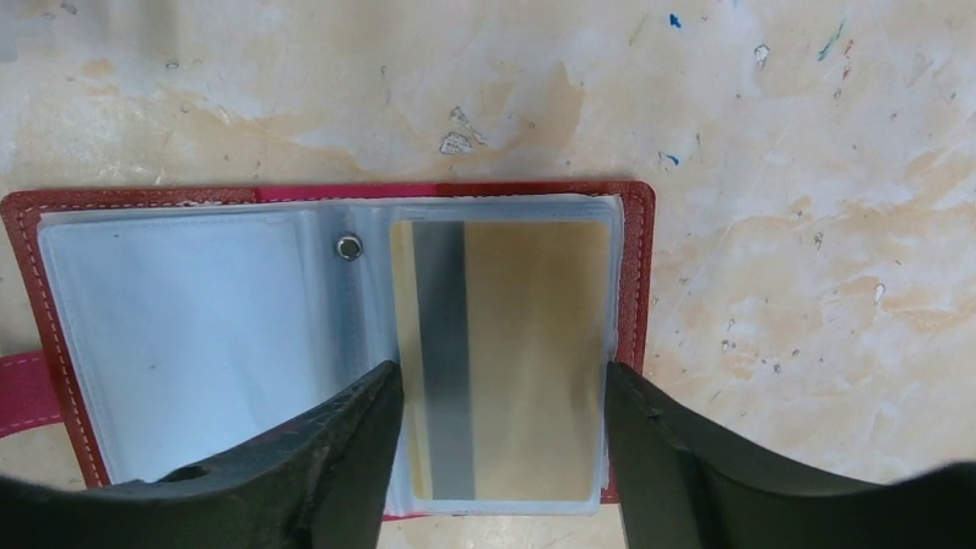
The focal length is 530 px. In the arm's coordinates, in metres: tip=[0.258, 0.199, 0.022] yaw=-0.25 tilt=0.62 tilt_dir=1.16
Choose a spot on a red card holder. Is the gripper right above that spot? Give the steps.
Red card holder: pixel (30, 385)
Going straight down, the gripper lands at: (504, 370)
Offset right in the picture ≈ -0.125 m
Offset up in the picture ≈ -0.001 m
Picture right, in the arm's axes = (cos(yaw), sin(yaw)) = (cos(-0.25), sin(-0.25)) = (0.969, -0.247)
Picture up, in the arm's axes = (-sin(yaw), cos(yaw)) = (0.247, 0.969)
Move = offset right × picture right + offset up × picture up = -0.125 × (0.969, -0.247) + (-0.001) × (0.247, 0.969) = (-0.121, 0.030) m
New position = tip + move = (0.258, 0.199) + (-0.121, 0.030) = (0.137, 0.229) m
Length of the move = √((-0.121)² + 0.030²) = 0.125 m
Lined up (within 0.02 m)? 0.125 ≥ 0.02, so no
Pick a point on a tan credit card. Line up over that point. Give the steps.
Tan credit card: pixel (502, 282)
Going straight down, the gripper lands at: (504, 370)
Offset right in the picture ≈ -0.001 m
Offset up in the picture ≈ 0.027 m
Picture right, in the arm's axes = (cos(yaw), sin(yaw)) = (cos(-0.25), sin(-0.25)) = (0.969, -0.247)
Picture up, in the arm's axes = (-sin(yaw), cos(yaw)) = (0.247, 0.969)
Move = offset right × picture right + offset up × picture up = -0.001 × (0.969, -0.247) + 0.027 × (0.247, 0.969) = (0.006, 0.026) m
New position = tip + move = (0.258, 0.199) + (0.006, 0.026) = (0.264, 0.225) m
Length of the move = √(0.006² + 0.026²) = 0.027 m
Lined up already (within 0.02 m)? 0.027 ≥ 0.02, so no
